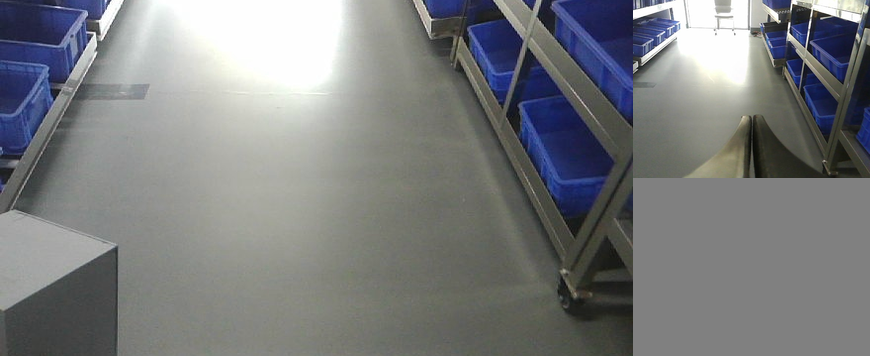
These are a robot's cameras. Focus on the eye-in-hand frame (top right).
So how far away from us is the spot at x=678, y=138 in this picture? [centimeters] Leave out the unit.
145.5
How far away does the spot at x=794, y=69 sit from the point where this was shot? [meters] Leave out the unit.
2.106
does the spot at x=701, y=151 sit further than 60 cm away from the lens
Yes.
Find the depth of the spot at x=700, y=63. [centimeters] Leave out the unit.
295.8
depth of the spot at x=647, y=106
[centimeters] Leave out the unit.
175.5
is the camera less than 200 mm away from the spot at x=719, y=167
Yes.
